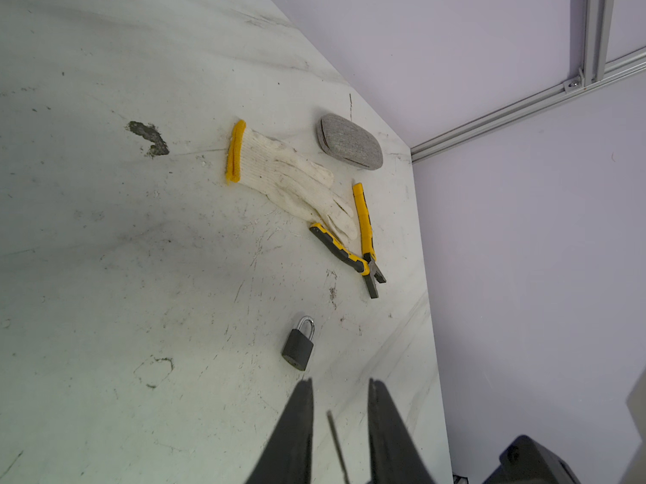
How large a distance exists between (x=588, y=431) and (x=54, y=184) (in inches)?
31.38

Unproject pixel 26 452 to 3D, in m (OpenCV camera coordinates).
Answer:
(-0.155, 0.104, 0.168)

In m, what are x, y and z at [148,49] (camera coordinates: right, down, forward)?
(-0.150, -0.157, 0.259)

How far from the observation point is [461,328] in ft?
2.164

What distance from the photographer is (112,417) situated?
197 mm

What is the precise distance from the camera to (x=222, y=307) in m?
0.266

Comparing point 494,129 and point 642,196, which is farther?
point 494,129

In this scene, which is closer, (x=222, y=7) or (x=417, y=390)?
(x=222, y=7)

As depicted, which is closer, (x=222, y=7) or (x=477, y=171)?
(x=222, y=7)

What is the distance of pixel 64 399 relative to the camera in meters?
0.182

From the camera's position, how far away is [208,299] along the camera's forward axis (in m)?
0.258

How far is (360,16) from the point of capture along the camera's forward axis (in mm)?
451

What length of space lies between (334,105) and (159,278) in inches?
14.83

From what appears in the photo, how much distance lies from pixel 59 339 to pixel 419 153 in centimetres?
77.0

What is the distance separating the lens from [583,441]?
0.498 m

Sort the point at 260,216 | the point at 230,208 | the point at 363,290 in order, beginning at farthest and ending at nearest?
the point at 363,290 > the point at 260,216 > the point at 230,208

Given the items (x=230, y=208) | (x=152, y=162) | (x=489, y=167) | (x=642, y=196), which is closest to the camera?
(x=152, y=162)

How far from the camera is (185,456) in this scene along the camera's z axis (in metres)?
0.223

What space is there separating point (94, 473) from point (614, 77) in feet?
2.883

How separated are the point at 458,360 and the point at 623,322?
1.010 feet

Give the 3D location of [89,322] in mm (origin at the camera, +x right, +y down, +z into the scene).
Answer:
(-147, 48, 197)

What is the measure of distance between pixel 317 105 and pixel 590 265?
22.68 inches

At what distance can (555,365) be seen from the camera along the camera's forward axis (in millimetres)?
535
